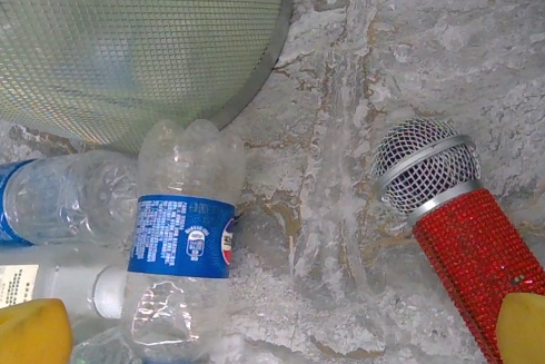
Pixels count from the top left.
Which direction on screen, down or up, brings the blue-capped bottle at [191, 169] to the blue label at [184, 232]?
=> down
Does the blue label measure more than 100 mm in width? Reply YES or NO.
=> NO
To place the blue label at the horizontal centre of the image, should we move it left or right?
=> right
